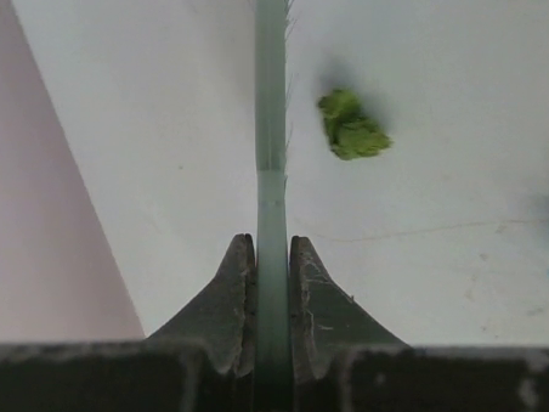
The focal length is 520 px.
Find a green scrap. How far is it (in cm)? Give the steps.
Location: (357, 137)
Endpoints: (324, 98), (369, 156)
Span in the image = sqrt((369 - 324)^2 + (156 - 98)^2) = 73 px
Actual span ≈ 4.1 cm
Distance = focal length * actual span / span in the image = 520 * 4.1 / 73 = 29.2 cm
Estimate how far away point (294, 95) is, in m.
0.308
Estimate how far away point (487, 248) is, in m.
0.271
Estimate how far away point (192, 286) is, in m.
0.445
